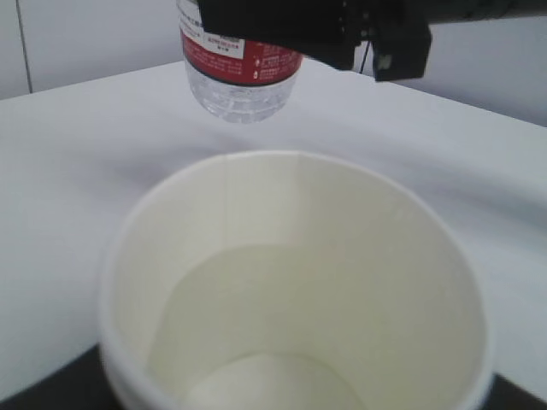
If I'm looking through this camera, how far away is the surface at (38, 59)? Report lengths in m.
Depth: 0.394 m.
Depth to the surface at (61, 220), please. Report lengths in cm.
I'd say 23.1 cm.
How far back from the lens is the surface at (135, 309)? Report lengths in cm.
Its depth is about 8.3 cm.
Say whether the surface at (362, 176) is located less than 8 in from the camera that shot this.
yes
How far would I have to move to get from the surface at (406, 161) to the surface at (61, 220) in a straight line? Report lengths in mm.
I get 281 mm.
